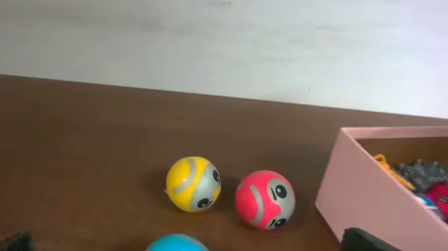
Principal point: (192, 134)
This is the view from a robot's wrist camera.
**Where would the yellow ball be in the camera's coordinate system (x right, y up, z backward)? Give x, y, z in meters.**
[0.002, -0.043, -0.319]

